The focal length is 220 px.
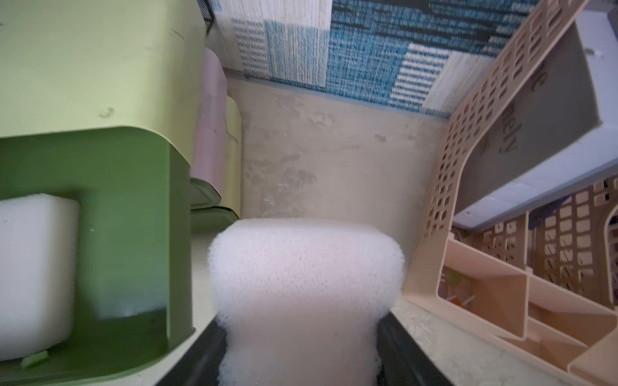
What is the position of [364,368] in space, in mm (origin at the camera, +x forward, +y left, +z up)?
(86, -24, -66)

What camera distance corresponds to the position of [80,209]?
0.200 m

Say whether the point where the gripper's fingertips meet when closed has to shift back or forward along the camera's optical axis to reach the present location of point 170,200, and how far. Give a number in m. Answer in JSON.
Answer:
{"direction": "forward", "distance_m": 0.068}

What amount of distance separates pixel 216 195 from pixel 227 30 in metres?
0.368

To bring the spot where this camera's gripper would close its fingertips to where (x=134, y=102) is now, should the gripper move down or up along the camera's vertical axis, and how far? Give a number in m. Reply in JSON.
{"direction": "up", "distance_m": 0.111}

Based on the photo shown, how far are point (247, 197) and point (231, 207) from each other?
70 mm

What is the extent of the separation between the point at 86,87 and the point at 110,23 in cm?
7.0

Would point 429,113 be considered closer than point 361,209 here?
No

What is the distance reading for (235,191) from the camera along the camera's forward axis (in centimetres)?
32.6

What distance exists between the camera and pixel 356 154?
405 mm

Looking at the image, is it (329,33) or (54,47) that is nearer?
(54,47)

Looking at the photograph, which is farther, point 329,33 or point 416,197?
point 329,33

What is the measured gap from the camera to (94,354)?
15.4cm

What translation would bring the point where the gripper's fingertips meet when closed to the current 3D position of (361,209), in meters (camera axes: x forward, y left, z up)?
(0.265, -0.093, 0.022)

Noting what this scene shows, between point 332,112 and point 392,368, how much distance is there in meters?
0.429

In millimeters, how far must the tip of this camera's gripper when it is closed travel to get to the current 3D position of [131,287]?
182

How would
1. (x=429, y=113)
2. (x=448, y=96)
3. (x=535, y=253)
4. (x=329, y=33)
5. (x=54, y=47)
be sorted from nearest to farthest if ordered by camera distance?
1. (x=54, y=47)
2. (x=535, y=253)
3. (x=329, y=33)
4. (x=448, y=96)
5. (x=429, y=113)

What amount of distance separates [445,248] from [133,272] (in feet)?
1.016

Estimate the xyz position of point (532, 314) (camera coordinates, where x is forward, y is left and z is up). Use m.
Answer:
(0.276, -0.290, -0.146)

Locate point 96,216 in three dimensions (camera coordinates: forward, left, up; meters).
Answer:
(0.200, 0.192, -0.022)

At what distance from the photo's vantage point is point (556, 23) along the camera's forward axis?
0.202 metres

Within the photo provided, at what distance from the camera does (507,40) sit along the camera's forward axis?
0.330 m

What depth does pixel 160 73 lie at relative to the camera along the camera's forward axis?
0.178m

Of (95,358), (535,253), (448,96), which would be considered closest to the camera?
(95,358)

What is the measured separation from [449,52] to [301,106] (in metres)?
0.273

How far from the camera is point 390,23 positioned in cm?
35.8

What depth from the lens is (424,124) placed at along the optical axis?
1.410 feet
